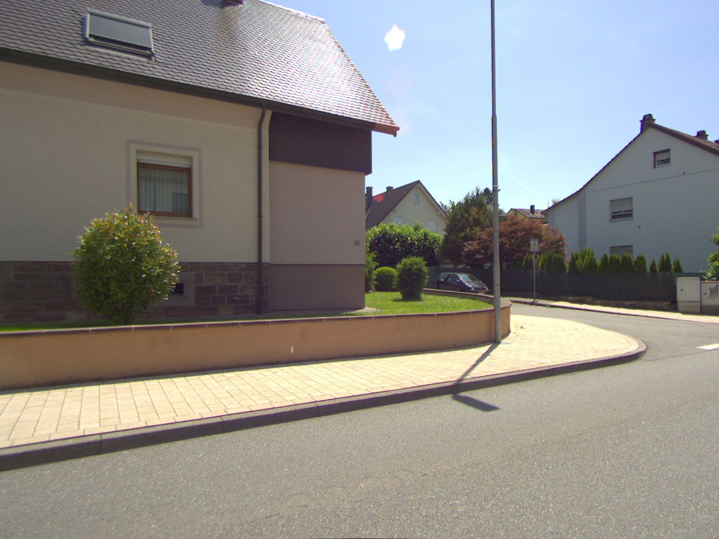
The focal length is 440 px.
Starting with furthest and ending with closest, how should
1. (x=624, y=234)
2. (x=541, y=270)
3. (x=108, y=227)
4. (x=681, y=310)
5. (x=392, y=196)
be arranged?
(x=392, y=196), (x=624, y=234), (x=541, y=270), (x=681, y=310), (x=108, y=227)

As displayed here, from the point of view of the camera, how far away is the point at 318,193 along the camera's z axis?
1139cm

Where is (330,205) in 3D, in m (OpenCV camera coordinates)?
(-0.77, -1.61, 11.57)

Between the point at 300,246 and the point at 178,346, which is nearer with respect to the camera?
the point at 178,346

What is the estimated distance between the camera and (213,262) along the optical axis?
9.75m

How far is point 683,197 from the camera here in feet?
83.6

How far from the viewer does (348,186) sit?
1184cm

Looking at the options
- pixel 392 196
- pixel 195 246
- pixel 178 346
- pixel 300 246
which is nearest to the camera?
pixel 178 346

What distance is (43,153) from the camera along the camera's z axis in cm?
825

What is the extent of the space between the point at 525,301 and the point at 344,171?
1429 centimetres

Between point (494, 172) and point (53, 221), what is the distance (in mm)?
8625

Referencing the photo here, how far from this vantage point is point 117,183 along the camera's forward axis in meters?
8.83

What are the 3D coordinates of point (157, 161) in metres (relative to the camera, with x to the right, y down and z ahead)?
(-4.26, -2.19, 9.40)

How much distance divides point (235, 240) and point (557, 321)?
30.5ft

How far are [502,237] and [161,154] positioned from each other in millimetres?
23362

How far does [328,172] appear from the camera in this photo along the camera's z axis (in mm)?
11574

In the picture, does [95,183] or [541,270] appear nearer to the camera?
[95,183]

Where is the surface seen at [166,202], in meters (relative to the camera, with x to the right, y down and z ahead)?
(-4.22, -1.42, 9.75)

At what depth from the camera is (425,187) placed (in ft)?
158

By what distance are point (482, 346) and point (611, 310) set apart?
1322cm

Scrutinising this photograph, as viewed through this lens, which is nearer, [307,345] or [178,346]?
[178,346]

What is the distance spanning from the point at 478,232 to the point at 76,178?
2414 cm

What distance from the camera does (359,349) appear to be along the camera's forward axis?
7.44 meters
